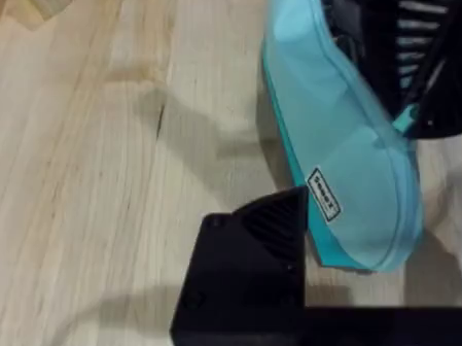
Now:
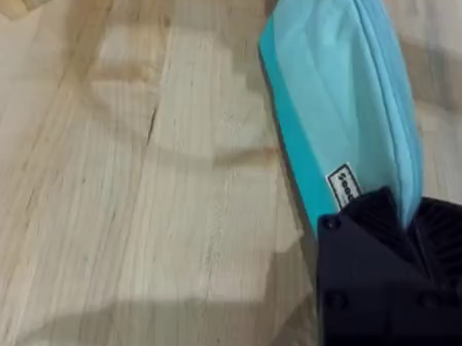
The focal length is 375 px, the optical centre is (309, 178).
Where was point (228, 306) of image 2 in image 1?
hidden
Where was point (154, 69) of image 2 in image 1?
[160, 69]
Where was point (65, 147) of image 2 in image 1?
[83, 145]
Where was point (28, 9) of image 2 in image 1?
[44, 19]
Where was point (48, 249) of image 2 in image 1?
[72, 237]
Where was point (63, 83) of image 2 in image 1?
[79, 86]
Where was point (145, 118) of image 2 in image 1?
[153, 116]
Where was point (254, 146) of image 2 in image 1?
[255, 138]
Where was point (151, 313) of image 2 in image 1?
[164, 292]
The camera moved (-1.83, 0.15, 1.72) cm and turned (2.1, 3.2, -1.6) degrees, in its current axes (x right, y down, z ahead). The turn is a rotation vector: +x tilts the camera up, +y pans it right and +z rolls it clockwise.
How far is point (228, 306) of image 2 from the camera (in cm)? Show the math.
Same point in image 1: hidden, so can't triangulate
Depth ≈ 23.0 cm
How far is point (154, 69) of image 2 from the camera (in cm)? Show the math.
Same point in image 1: (160, 69)
Lens distortion: small
With the camera's turn undone = (160, 69) rotated by (-2.1, -3.2, 1.6) degrees = (140, 77)
Parallax in x = 140 − 154 = -14 px
Pixels from centre = 140 − 309 = -169 px
Depth = (focal length × move right − pixels from centre × move ahead) / parallax = (375 × (-1.83) − (-169) × 1.72) / (-14) = (-686.25 − (-290.68)) / (-14) = -395.57 / (-14) = 28.3 cm
